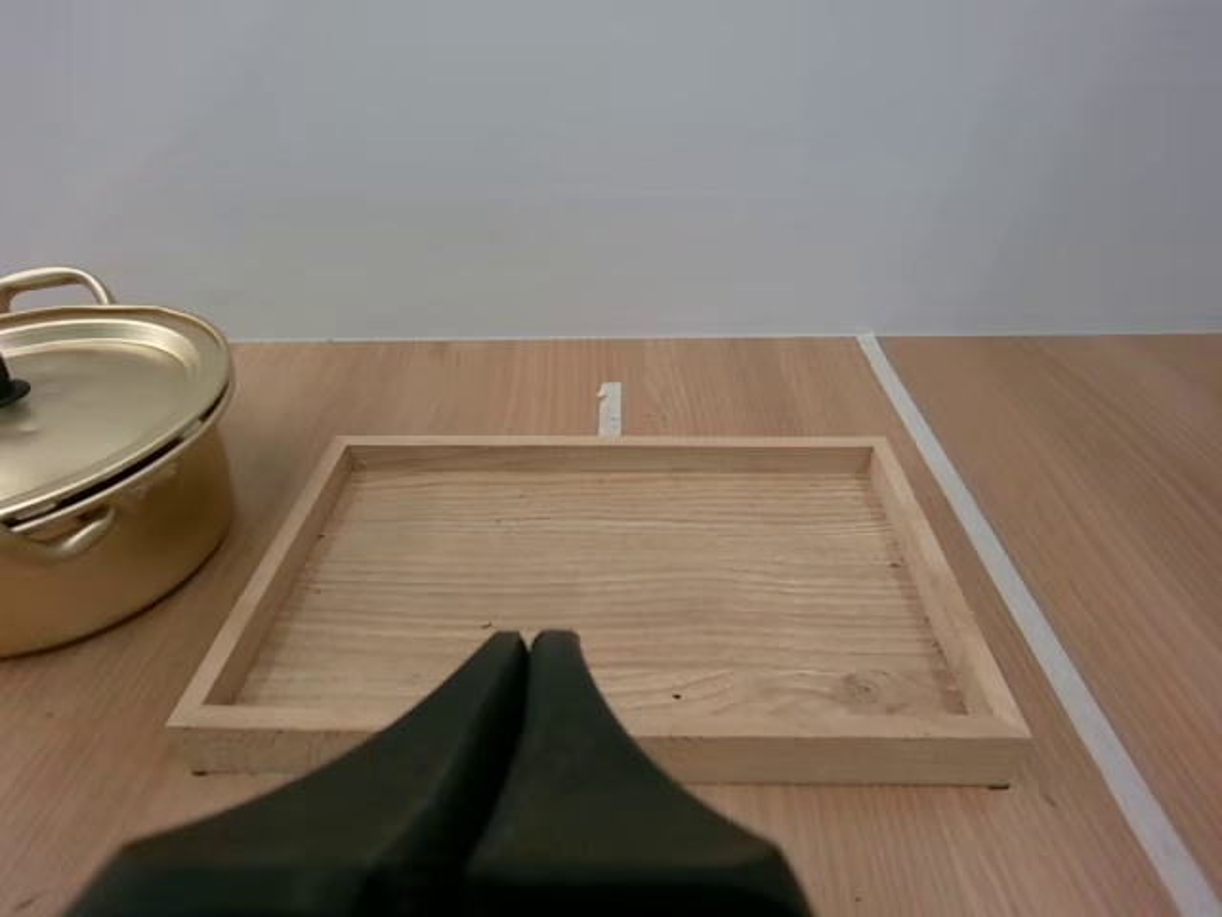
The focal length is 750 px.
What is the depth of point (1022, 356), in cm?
45.8
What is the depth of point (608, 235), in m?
0.447
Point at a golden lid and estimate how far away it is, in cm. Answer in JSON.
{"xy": [125, 377], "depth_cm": 30.4}
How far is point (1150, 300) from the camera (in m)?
0.466
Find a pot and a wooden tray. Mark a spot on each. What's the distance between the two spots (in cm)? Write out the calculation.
Pot: pixel (117, 491), depth ≈ 25.3 cm
Wooden tray: pixel (757, 591), depth ≈ 29.0 cm
Gap in the image plane ≈ 23.0 cm
Depth gap = 29.0 − 25.3 = 3.7 cm
Total distance = √(gap in the image plane² + depth gap²) = √(23.0² + 3.7²) = 23.3 cm
